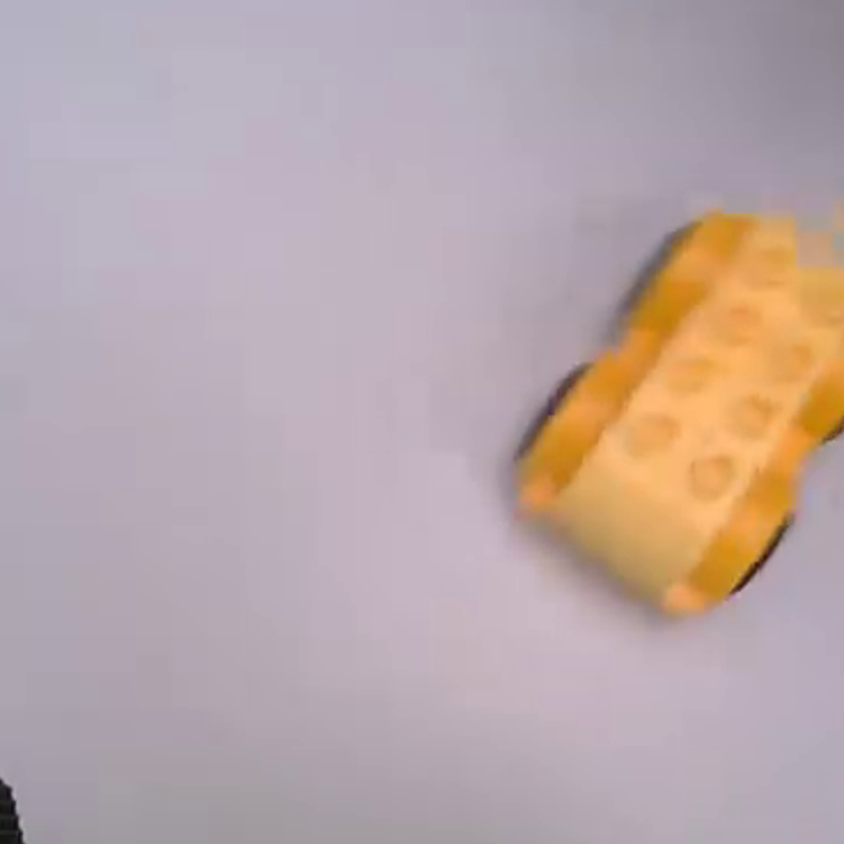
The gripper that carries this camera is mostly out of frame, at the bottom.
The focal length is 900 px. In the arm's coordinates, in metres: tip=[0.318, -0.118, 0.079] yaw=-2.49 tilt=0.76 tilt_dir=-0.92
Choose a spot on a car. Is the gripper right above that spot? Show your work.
Car: at (705, 409)
Where the gripper would land: (456, 797)
Error right in the image ≈ 0.054 m
Error up in the image ≈ 0.079 m
Image right, in the arm's axes = (cos(yaw), sin(yaw)) = (cos(-2.49), sin(-2.49)) = (-0.795, -0.606)
Image up, in the arm's axes = (-sin(yaw), cos(yaw)) = (0.606, -0.795)
Move = error right × image right + error up × image up = 0.054 × (-0.795, -0.606) + 0.079 × (0.606, -0.795) = (0.005, -0.096) m
Target = tip + move = (0.318, -0.118) + (0.005, -0.096) = (0.323, -0.214) m
Distance to move = √(0.005² + (-0.096)²) = 0.096 m
Lined up (within 0.02 m)? 0.096 ≥ 0.02, so no
